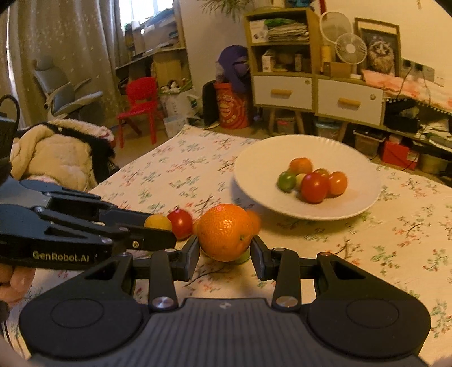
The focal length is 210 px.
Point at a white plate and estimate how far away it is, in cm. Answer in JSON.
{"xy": [258, 167], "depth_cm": 30.7}
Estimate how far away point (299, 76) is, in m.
0.94
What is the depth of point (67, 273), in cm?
21.3
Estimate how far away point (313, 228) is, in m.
0.23
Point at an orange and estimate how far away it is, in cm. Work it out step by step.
Location: (225, 227)
Edges: (224, 203), (224, 261)
Apparent size = 261 − 203 = 58 px
Physical size ≈ 4.0 cm
Depth = focal length × physical size / apparent size = 210 × 4.0 / 58 = 14.5 cm
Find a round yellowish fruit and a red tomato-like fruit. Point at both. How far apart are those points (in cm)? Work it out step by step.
Round yellowish fruit: pixel (156, 221), depth ≈ 16.0 cm
Red tomato-like fruit: pixel (314, 185), depth ≈ 23.6 cm
Offset across the image ≈ 16.5 cm
Depth offset = 23.6 − 16.0 = 7.6 cm
Distance = √(offset across the image² + depth offset²) = √(16.5² + 7.6²) = 18.2 cm
